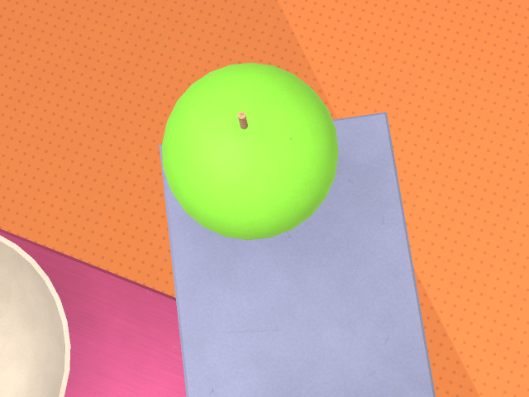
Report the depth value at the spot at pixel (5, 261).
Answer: 0.600 meters
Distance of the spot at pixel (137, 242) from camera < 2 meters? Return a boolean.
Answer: true
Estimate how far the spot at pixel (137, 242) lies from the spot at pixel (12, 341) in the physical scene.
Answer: 0.929 meters
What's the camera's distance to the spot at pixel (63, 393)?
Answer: 0.561 meters
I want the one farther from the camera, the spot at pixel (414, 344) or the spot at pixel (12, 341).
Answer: the spot at pixel (12, 341)
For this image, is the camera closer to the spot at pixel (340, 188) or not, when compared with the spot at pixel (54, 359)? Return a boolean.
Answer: true
